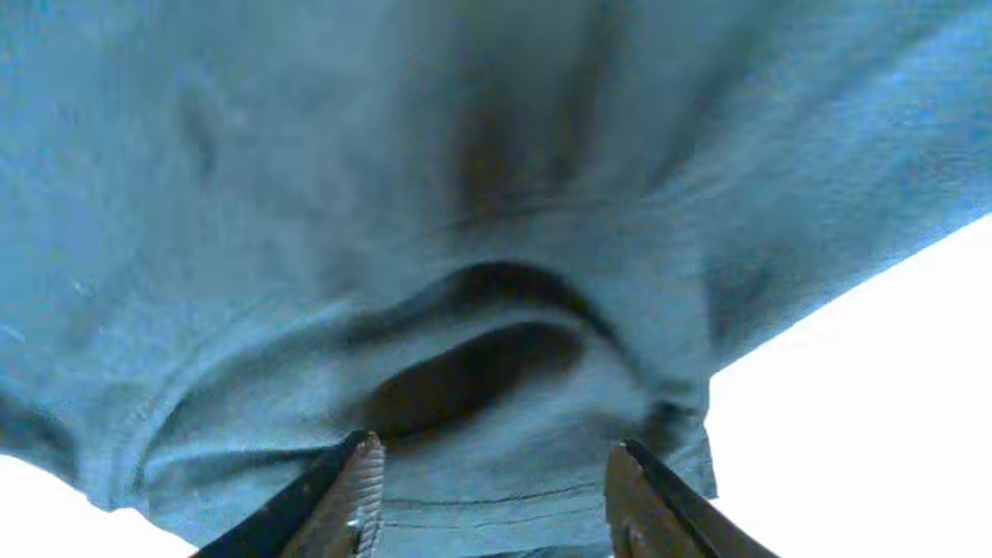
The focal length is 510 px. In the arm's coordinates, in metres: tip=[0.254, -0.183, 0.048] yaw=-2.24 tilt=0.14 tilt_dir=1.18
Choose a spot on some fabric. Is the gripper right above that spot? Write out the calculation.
Fabric: at (436, 222)
Going straight down, the gripper lands at: (516, 334)
Error right in the picture ≈ -0.021 m
Error up in the picture ≈ 0.028 m
Picture right, in the arm's axes = (cos(yaw), sin(yaw)) = (cos(-2.24), sin(-2.24)) = (-0.620, -0.784)
Picture up, in the arm's axes = (-sin(yaw), cos(yaw)) = (0.784, -0.620)
Move = error right · picture right + error up · picture up = -0.021 · (-0.620, -0.784) + 0.028 · (0.784, -0.620) = (0.035, -0.001) m
New position = tip + move = (0.254, -0.183) + (0.035, -0.001) = (0.289, -0.184) m
Length of the move = √(0.035² + (-0.001)²) = 0.035 m
Lined up (within 0.02 m)? 0.035 ≥ 0.02, so no
